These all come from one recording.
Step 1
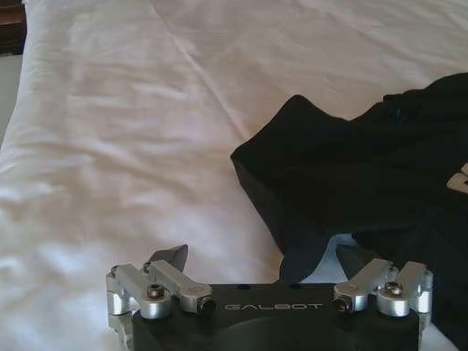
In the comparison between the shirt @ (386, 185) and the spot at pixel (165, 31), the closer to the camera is the shirt @ (386, 185).
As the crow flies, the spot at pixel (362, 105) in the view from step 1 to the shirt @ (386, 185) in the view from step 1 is 8.4 inches.
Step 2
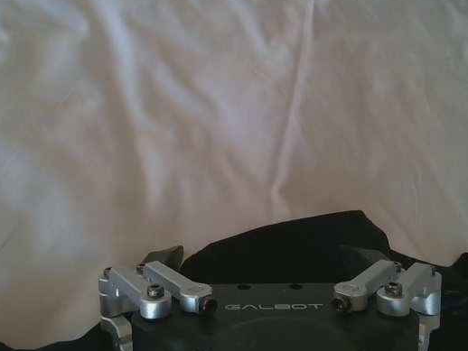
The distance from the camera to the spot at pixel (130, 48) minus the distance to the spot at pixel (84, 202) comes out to 3.3 inches.
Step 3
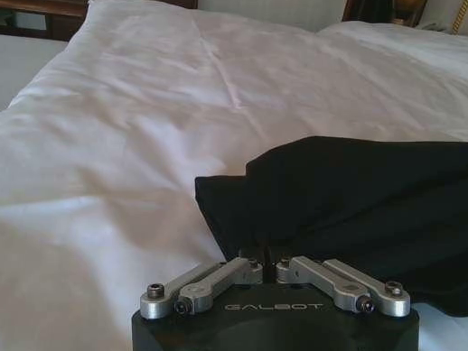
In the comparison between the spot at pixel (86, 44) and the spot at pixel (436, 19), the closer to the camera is the spot at pixel (86, 44).
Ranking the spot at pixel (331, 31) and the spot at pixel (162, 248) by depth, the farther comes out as the spot at pixel (331, 31).
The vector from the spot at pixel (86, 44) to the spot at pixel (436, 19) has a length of 100.9 inches.
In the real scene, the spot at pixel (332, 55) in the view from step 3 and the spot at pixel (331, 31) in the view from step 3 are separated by 34.9 inches, point to point.
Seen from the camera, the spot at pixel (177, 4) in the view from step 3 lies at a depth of 112.8 inches.
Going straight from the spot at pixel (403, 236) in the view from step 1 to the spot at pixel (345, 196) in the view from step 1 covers 2.3 inches.
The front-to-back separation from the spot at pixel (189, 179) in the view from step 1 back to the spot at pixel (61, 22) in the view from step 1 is 22.1 inches.
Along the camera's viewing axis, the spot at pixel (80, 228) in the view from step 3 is 10.3 inches out.
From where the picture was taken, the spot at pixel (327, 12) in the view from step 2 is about 19.0 inches away.
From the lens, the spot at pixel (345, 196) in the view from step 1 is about 12.1 inches away.
